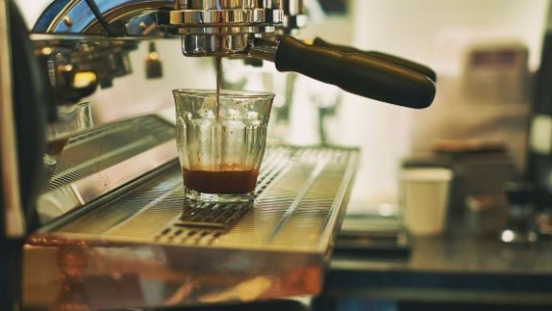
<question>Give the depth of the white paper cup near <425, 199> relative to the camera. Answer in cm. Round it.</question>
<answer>169</answer>
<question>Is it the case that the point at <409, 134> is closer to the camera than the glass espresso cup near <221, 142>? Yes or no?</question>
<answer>no</answer>
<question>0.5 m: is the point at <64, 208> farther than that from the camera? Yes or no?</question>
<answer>yes</answer>
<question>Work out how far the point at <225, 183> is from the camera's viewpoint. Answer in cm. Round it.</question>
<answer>93</answer>
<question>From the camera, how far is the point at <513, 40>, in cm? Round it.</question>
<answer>186</answer>
